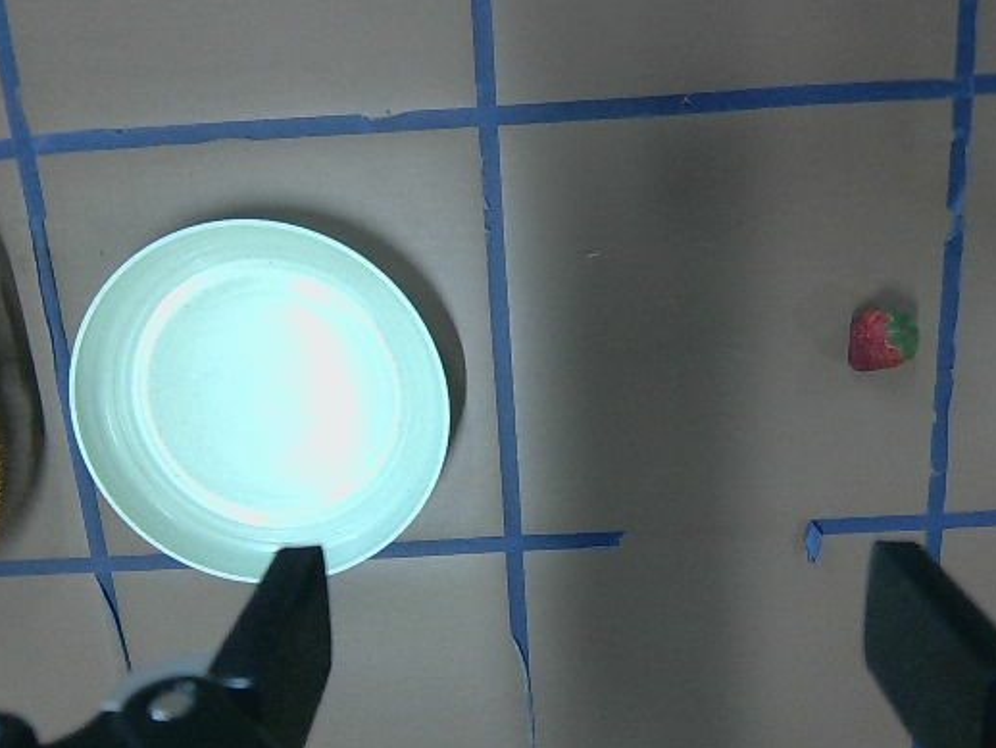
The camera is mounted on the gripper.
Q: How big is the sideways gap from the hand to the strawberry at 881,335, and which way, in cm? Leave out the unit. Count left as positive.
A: -15.8
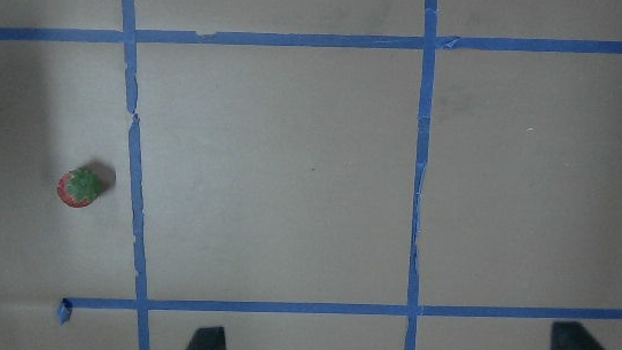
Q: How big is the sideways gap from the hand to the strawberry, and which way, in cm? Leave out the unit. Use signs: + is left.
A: 22.8
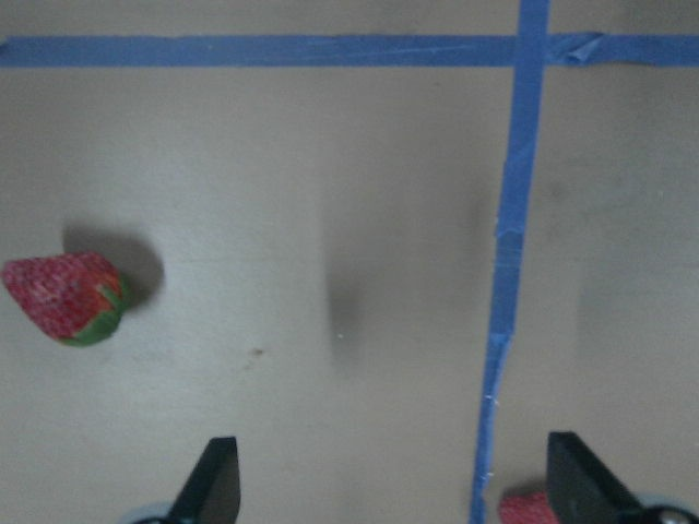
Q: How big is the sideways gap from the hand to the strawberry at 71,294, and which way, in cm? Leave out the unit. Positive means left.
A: 10.2
